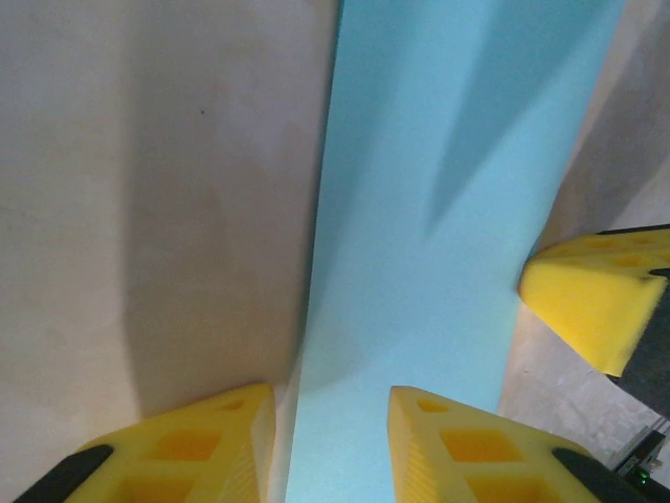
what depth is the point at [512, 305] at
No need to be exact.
Roughly 0.15 m from the viewpoint.
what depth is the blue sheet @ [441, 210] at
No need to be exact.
Roughly 0.11 m from the viewpoint.
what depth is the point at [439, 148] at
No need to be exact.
Roughly 0.10 m from the viewpoint.
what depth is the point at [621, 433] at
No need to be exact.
Roughly 0.34 m from the viewpoint.
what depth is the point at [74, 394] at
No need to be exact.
Roughly 0.07 m from the viewpoint.
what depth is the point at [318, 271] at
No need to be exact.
Roughly 0.09 m from the viewpoint.
